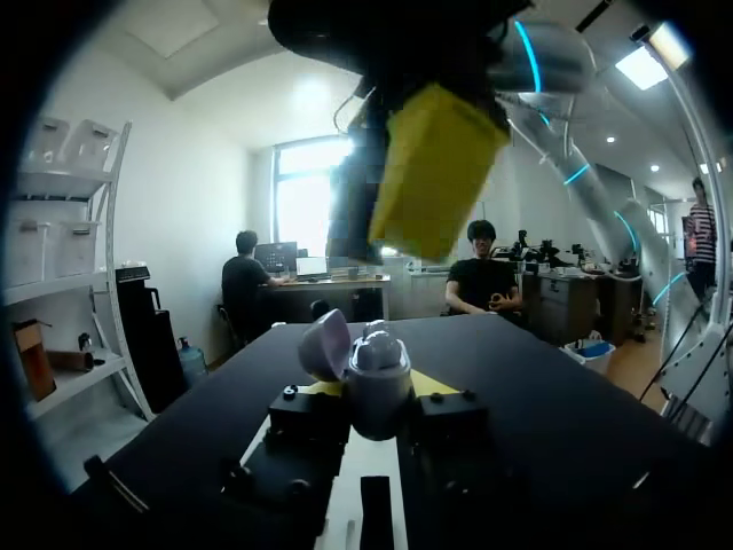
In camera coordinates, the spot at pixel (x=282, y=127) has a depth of 225 cm.
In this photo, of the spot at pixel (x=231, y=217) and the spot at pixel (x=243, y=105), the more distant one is the spot at pixel (x=231, y=217).
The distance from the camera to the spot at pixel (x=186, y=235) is 164 cm.
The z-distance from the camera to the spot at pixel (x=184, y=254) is 164 cm.
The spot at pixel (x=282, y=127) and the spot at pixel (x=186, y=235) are 162 cm apart.
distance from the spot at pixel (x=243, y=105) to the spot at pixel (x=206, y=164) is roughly 70 cm
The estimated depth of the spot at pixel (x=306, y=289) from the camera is 206 cm.
